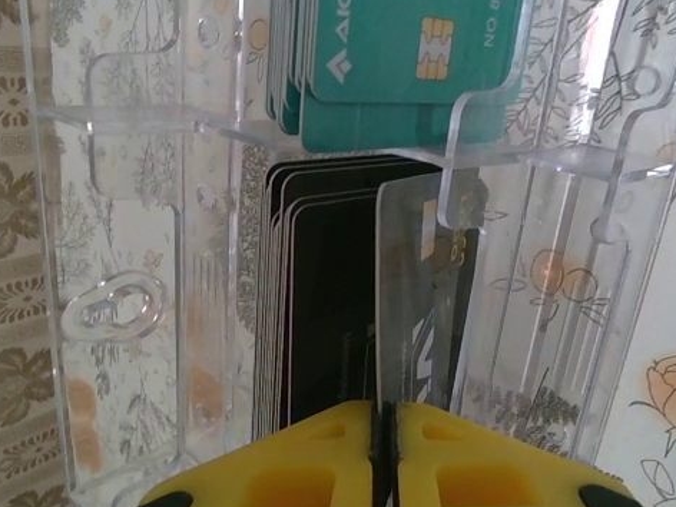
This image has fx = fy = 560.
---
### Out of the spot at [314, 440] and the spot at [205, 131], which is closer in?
the spot at [314, 440]

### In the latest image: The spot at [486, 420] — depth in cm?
17.5 cm

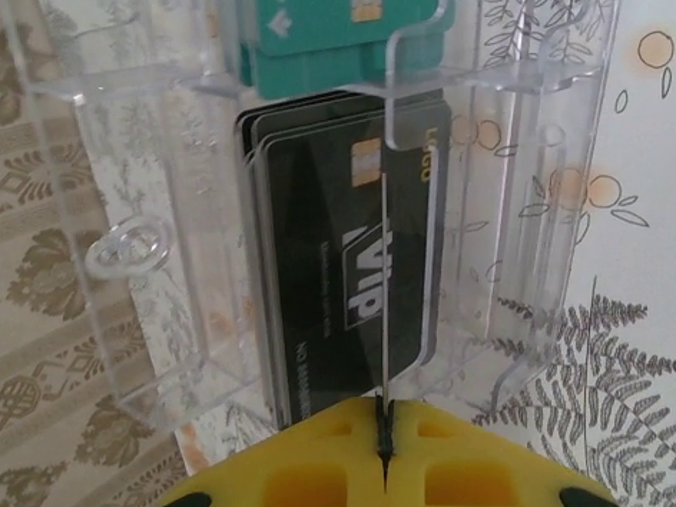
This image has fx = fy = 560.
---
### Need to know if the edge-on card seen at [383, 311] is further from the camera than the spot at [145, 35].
no

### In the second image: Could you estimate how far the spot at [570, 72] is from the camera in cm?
14.2 cm

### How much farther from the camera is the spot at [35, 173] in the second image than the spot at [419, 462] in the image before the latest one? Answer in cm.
30.2 cm

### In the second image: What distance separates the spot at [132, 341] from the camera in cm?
45.4 cm

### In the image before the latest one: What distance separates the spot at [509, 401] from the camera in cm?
16.8 cm

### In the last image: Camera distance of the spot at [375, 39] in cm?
12.1 cm

